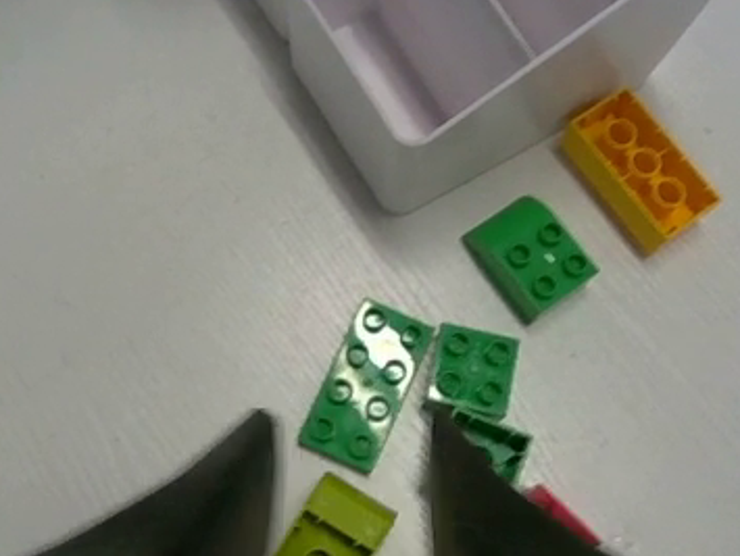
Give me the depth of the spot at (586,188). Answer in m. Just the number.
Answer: 0.36
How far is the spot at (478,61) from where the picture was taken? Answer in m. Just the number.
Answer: 0.31
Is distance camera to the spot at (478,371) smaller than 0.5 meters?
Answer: Yes.
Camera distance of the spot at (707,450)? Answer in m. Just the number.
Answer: 0.33
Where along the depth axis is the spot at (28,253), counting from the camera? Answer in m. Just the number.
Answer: 0.34
